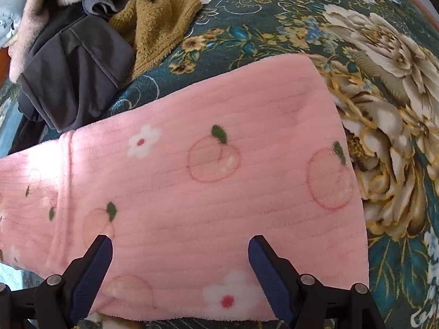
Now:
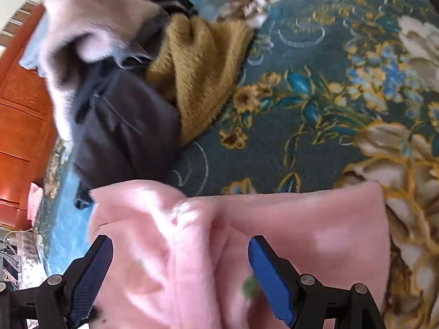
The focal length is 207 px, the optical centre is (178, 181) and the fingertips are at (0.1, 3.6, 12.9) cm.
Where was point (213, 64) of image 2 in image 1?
[168, 20]
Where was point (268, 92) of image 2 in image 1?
[213, 39]
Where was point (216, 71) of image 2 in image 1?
[170, 24]
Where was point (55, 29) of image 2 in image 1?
out of view
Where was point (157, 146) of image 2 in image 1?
[107, 74]
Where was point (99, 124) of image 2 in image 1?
[59, 46]
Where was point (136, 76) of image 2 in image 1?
[102, 19]
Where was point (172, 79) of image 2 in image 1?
[131, 27]
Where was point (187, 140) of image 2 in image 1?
[137, 75]
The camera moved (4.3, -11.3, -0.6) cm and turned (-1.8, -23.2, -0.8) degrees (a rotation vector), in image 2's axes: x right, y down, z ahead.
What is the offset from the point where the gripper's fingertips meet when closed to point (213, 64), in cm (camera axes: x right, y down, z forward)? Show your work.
In image 1: (168, 20)
Lens distortion: too large to triangulate
Depth by eye ≈ 24.5 cm
Right of the camera ≈ 4.7 cm
Down from the camera ≈ -15.9 cm
Offset = (right, down, depth) - fingertips = (4.7, -15.9, 24.5) - (0.1, 3.6, 12.9) = (4.6, -19.5, 11.6) cm
Between the fingers? no
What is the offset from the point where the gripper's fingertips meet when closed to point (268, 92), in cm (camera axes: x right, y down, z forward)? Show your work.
In image 1: (213, 39)
Lens distortion: too large to triangulate
Depth by eye ≈ 21.0 cm
Right of the camera ≈ 10.5 cm
Down from the camera ≈ -10.4 cm
Offset = (right, down, depth) - fingertips = (10.5, -10.4, 21.0) - (0.1, 3.6, 12.9) = (10.4, -14.0, 8.1) cm
Between the fingers? no
